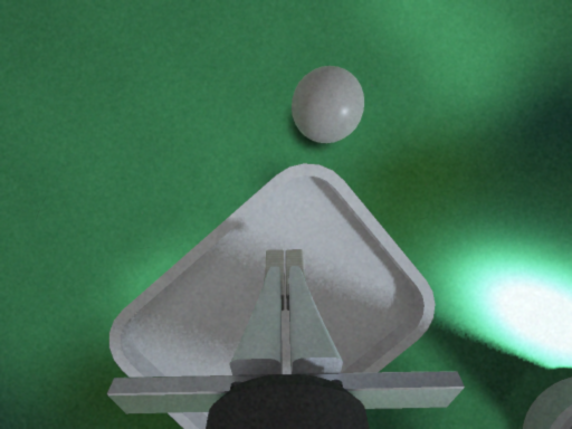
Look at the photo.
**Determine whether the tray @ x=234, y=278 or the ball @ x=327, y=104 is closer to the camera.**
Pretty sure it's the ball.

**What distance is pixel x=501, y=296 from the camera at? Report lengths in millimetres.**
Roughly 208 mm.

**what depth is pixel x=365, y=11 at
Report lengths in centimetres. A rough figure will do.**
Approximately 18 cm.

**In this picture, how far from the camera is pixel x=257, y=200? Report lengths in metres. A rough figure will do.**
Roughly 0.18 m from the viewpoint.

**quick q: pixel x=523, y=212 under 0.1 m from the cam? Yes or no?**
No

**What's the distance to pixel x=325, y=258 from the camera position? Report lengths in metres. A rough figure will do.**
Roughly 0.20 m from the viewpoint.

